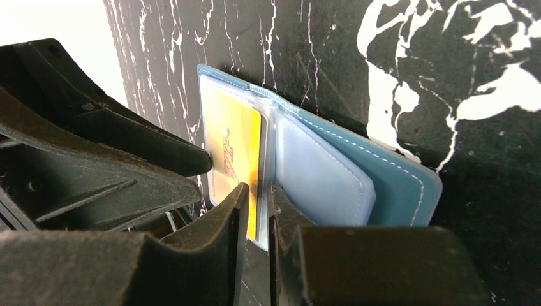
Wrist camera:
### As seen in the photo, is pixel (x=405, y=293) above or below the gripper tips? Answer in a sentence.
Pixel (x=405, y=293) appears below the gripper tips in the photo.

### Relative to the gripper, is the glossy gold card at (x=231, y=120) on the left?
Yes

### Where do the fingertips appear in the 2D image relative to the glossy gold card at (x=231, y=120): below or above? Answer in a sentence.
The fingertips appear below the glossy gold card at (x=231, y=120) in the 2D image.

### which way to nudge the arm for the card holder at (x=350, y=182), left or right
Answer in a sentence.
To center on the card holder at (x=350, y=182), the arm must translate right.

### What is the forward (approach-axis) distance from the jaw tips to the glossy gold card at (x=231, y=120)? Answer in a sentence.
For the fingertips to be even with the glossy gold card at (x=231, y=120), the arm must advance 3.1 centimetres.

